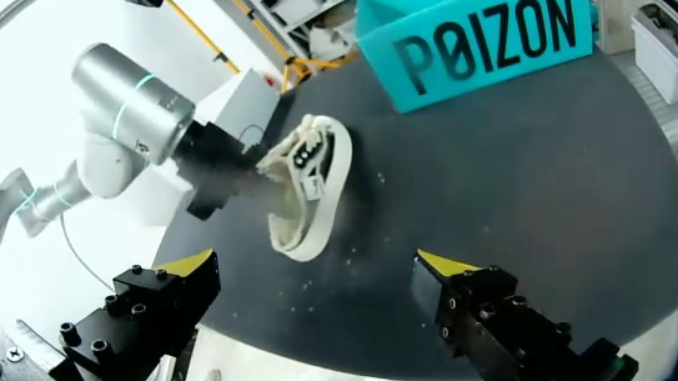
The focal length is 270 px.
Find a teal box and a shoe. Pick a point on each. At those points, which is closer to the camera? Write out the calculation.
Teal box: pixel (497, 11), depth ≈ 24.9 cm
Shoe: pixel (311, 161), depth ≈ 38.7 cm
Depths: 24.9 < 38.7
Answer: teal box
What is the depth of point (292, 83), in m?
2.45
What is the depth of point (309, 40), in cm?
262.9
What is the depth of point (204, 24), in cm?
190.0
